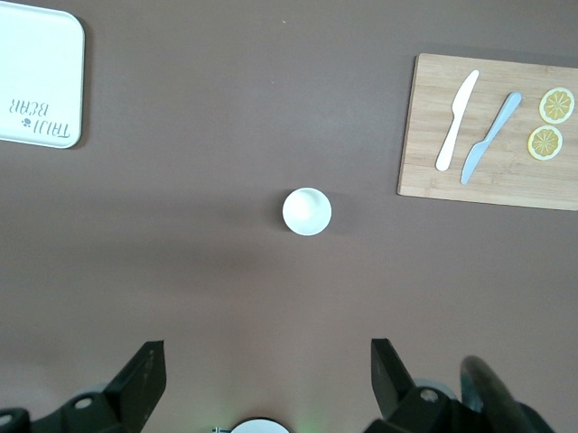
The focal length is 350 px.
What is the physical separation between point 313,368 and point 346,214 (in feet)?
1.030

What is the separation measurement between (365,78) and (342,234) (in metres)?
0.274

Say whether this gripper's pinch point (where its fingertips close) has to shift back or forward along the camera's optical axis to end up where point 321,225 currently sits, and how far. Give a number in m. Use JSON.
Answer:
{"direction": "forward", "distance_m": 0.391}

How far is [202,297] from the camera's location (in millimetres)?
659

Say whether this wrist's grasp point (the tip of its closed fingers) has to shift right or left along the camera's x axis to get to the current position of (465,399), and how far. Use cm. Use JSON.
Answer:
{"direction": "right", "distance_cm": 6.4}

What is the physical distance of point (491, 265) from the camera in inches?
25.69

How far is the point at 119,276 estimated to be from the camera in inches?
25.62

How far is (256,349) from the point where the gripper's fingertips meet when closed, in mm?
555

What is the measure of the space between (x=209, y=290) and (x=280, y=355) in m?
0.191

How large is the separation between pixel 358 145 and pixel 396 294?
289 mm

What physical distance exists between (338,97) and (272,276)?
1.118 feet

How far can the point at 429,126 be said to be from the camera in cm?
59.6

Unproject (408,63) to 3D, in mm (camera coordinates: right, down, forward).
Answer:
(200, -262, 589)

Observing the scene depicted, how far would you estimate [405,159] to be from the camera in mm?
605

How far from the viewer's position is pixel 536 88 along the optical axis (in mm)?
587

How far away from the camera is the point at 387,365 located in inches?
4.90

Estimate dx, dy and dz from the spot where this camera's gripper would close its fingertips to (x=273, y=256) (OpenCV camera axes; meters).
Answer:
(-0.022, 0.012, 0.483)

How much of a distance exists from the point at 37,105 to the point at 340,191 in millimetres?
543

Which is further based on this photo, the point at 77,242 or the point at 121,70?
the point at 77,242

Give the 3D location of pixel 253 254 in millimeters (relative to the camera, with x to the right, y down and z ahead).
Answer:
(-69, 68, 646)

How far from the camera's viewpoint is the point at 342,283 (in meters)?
0.657

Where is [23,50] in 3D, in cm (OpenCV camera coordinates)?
(-44.3, -27.8, 57.6)

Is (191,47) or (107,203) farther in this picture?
(107,203)

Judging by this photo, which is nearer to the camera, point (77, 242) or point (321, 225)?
point (321, 225)

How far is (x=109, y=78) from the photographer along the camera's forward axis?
58.9cm
